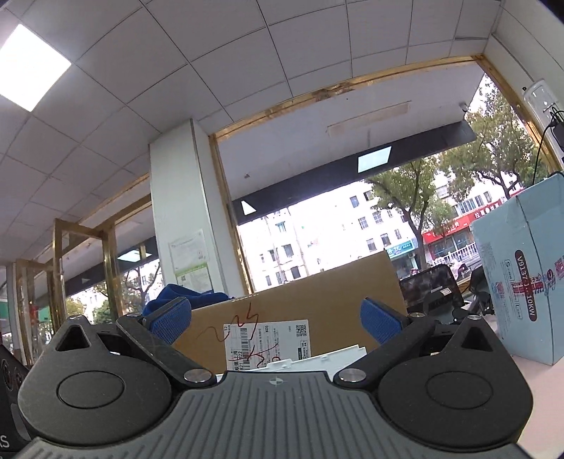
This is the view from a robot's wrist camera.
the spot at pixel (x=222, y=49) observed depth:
1.47 meters
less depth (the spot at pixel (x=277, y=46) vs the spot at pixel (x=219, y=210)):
the spot at pixel (x=277, y=46)
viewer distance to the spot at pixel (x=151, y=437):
0.03 meters
